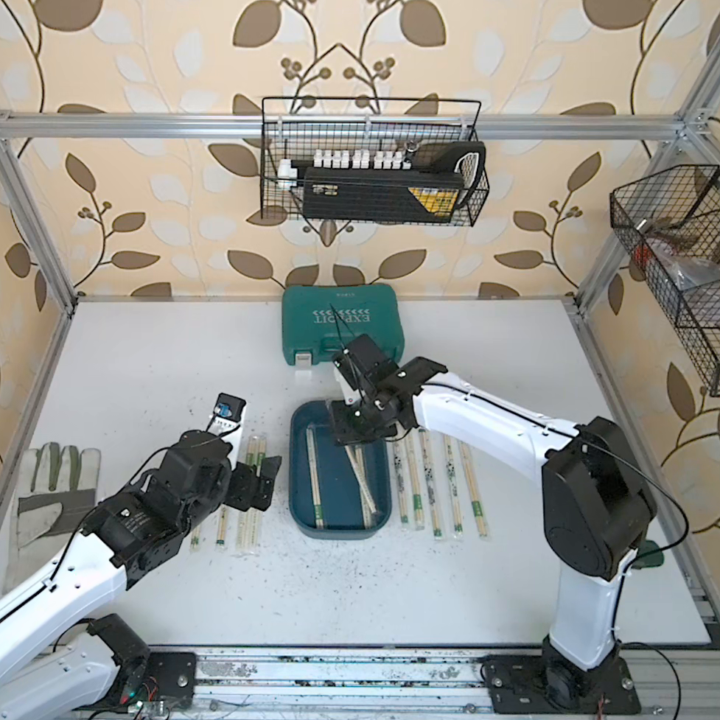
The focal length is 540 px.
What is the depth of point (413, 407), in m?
0.649
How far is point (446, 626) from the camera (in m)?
0.811
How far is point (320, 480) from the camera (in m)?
0.949
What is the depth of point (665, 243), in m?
0.881
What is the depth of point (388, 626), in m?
0.809
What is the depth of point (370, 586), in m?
0.841
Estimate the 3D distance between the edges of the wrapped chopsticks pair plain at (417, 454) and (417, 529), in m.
0.132
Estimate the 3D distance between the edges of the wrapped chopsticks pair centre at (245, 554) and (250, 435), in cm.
21.0
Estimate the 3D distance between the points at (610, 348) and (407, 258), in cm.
49.3
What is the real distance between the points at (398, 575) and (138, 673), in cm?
40.5
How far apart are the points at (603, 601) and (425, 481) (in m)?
0.403
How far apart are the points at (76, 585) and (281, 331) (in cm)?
71.3
